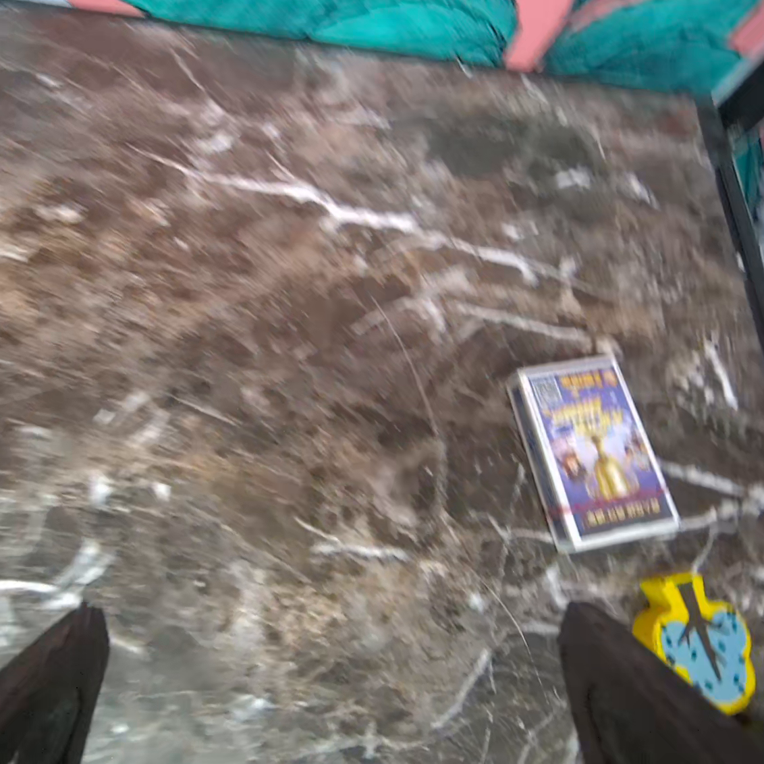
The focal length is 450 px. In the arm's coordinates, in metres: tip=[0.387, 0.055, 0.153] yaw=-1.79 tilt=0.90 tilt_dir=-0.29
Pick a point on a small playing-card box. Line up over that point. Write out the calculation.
Small playing-card box: at (595, 451)
Spot straight below the gripper: (301, 609)
Offset right in the image ≈ 0.151 m
Offset up in the image ≈ 0.073 m
Image right, in the arm's axes = (cos(yaw), sin(yaw)) = (cos(-1.79), sin(-1.79)) = (-0.217, -0.976)
Image up, in the arm's axes = (-sin(yaw), cos(yaw)) = (0.976, -0.217)
Move = offset right × image right + offset up × image up = 0.151 × (-0.217, -0.976) + 0.073 × (0.976, -0.217) = (0.038, -0.163) m
Target = tip + move = (0.387, 0.055) + (0.038, -0.163) = (0.425, -0.108) m
Length of the move = √(0.038² + (-0.163)²) = 0.167 m
Lined up before the move (within 0.02 m)? 0.167 ≥ 0.02, so no
